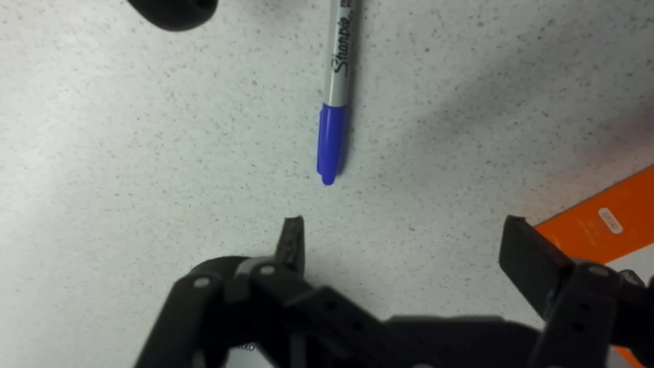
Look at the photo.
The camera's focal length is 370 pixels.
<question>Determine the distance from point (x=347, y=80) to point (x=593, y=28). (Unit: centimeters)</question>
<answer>~10.6 cm</answer>
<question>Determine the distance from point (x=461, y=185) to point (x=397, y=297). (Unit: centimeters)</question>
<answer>~10.7 cm</answer>
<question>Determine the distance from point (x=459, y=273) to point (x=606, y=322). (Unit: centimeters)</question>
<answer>~16.9 cm</answer>
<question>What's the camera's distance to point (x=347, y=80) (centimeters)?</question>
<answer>~17.8 cm</answer>
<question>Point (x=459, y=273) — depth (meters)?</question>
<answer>~0.252 m</answer>
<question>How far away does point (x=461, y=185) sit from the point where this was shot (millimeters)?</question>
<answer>~210 mm</answer>
